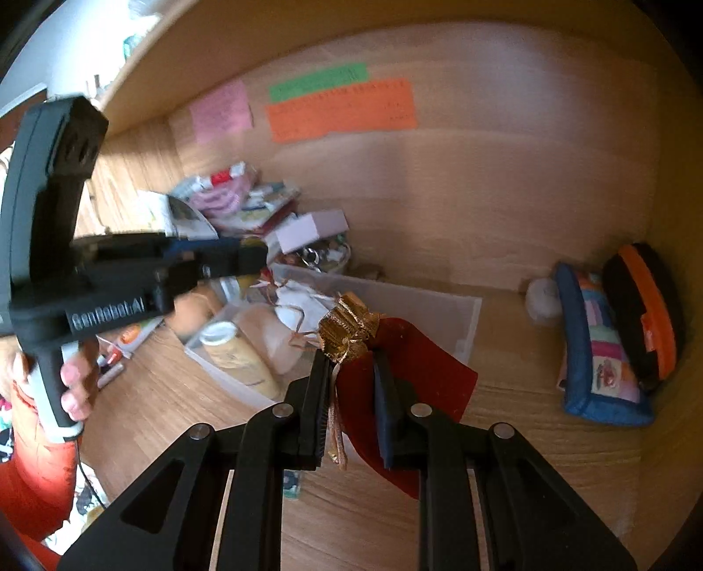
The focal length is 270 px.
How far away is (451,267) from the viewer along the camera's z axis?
1.165 feet

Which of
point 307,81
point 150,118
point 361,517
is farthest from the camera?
point 150,118

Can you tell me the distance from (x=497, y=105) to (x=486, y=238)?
0.17 m

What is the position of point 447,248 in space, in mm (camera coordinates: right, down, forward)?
(131, -58, 342)

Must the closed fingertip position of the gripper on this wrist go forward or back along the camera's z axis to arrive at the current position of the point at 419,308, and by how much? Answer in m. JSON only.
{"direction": "forward", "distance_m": 0.138}

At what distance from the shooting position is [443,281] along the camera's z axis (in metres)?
0.37

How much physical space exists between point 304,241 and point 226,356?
185mm

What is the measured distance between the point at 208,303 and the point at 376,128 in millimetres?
297

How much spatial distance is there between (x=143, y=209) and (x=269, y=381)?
352 millimetres

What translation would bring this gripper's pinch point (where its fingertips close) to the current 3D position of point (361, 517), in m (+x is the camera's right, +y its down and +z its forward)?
(0.008, 0.148, 0.036)

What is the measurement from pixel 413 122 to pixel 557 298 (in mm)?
276

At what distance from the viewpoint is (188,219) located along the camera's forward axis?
1.050 feet

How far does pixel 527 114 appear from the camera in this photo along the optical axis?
19.1cm

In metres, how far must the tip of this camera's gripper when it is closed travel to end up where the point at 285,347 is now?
0.16

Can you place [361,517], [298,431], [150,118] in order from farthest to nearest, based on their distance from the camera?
[150,118], [361,517], [298,431]

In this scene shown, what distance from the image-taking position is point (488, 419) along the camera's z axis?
0.697ft

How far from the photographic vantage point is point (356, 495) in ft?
0.59

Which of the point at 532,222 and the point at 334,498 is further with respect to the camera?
the point at 532,222

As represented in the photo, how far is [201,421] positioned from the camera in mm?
251

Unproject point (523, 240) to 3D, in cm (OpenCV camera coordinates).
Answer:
(21.8, -6.4, 28.6)

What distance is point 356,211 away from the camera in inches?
14.33

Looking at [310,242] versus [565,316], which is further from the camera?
[310,242]

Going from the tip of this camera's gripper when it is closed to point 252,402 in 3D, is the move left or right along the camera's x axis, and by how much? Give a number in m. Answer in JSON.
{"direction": "left", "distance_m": 0.093}

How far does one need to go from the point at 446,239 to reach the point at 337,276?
154 mm

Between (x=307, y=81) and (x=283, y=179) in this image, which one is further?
(x=283, y=179)

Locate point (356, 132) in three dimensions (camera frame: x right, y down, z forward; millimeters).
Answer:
(9, -194, 289)

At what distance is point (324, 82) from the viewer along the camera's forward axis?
0.26m
